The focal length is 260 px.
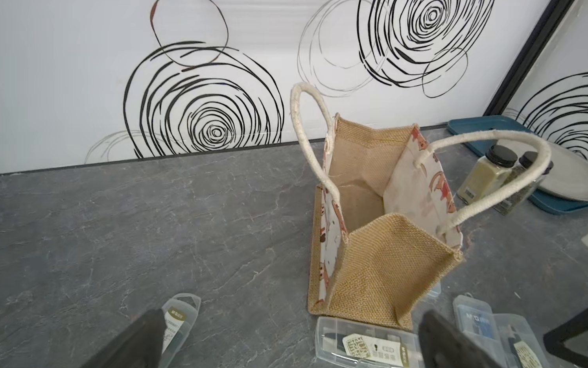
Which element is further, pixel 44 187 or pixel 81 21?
pixel 44 187

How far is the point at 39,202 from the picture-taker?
42.2 centimetres

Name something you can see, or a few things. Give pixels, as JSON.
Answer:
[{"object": "bag", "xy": [378, 216]}]

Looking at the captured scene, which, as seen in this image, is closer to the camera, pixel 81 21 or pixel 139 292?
pixel 139 292

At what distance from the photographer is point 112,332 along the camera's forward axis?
1.017 ft

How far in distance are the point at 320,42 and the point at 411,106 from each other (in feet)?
0.992

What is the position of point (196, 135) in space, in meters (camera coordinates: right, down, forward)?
(-0.209, -0.096, 0.556)

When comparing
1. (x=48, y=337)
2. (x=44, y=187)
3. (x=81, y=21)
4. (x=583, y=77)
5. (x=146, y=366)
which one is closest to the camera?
(x=146, y=366)

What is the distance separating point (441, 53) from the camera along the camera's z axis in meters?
0.597

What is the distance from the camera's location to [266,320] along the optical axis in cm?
33.4

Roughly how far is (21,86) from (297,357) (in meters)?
0.570

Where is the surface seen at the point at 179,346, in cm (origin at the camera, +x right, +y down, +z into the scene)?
(-12.6, 16.6, 29.9)

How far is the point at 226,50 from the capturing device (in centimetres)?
47.4

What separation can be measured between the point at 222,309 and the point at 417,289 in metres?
0.232

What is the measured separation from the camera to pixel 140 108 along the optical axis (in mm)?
493

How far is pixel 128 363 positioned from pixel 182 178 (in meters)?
0.441

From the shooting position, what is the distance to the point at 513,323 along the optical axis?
35.8cm

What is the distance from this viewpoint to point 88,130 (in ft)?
1.601
